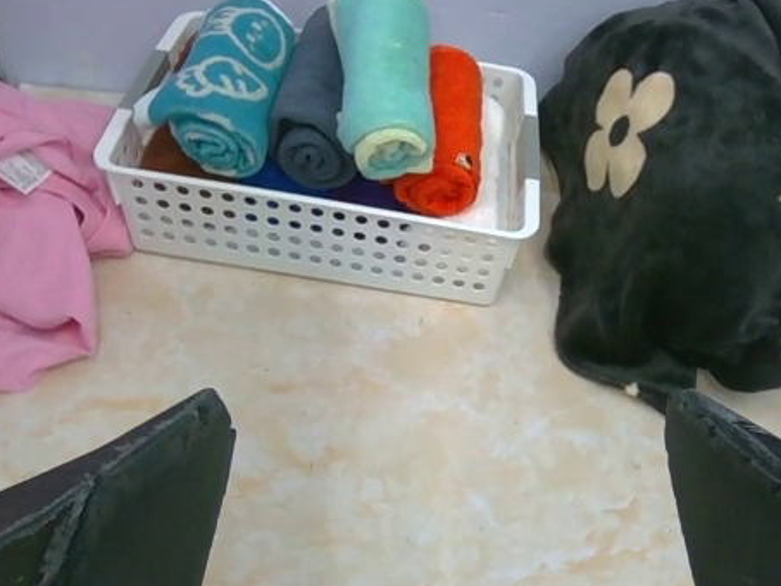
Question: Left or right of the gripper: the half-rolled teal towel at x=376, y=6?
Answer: Left, as far as I can tell.

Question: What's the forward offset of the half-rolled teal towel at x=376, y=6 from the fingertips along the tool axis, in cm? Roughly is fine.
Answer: Still 39 centimeters.

